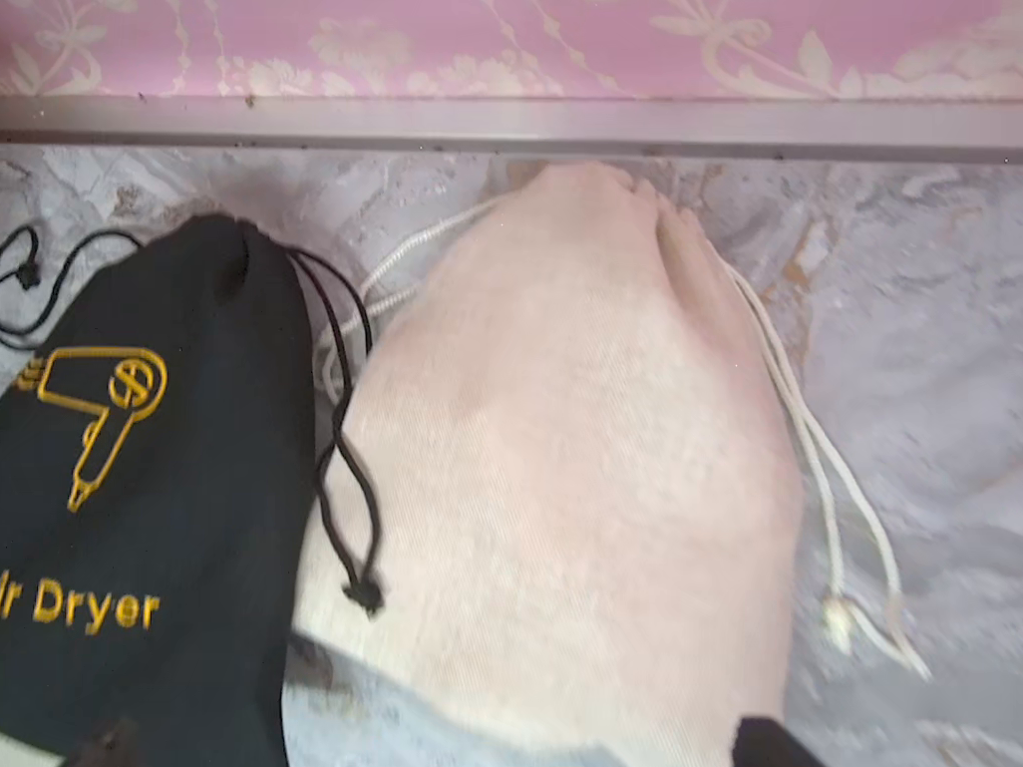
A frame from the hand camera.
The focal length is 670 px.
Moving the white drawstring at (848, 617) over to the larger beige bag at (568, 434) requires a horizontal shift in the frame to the left.
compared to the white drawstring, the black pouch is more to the left in this shot.
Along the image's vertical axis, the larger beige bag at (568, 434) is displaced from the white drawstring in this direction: up.
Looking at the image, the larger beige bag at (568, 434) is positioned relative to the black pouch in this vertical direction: up.
